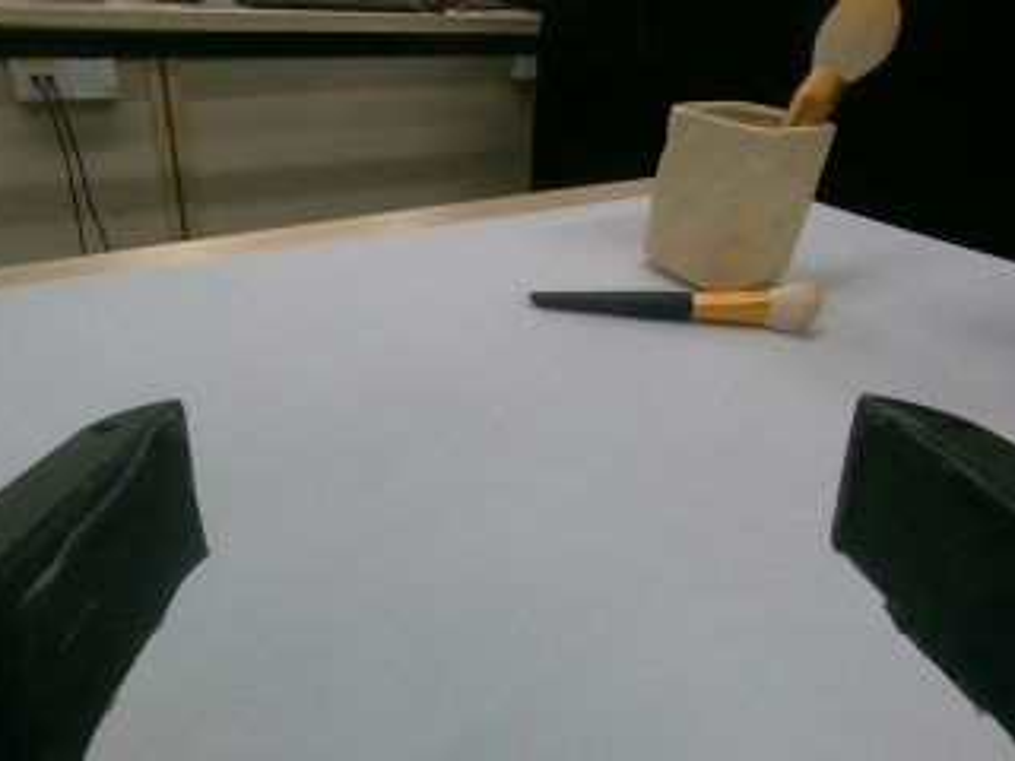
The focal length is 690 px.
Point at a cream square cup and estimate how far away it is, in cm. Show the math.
Location: (740, 166)
Edge pixels: (658, 179), (802, 215)
Size in pixels = sqrt((802 - 658)^2 + (215 - 179)^2) = 148 px
Actual size: about 9.4 cm
Distance from the camera = focal length * actual size / size in pixels = 690 * 9.4 / 148 = 43.8 cm
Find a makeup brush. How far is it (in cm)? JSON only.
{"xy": [781, 309], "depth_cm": 40.9}
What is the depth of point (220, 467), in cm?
27.7
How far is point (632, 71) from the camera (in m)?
1.42
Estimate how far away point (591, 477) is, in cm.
28.7
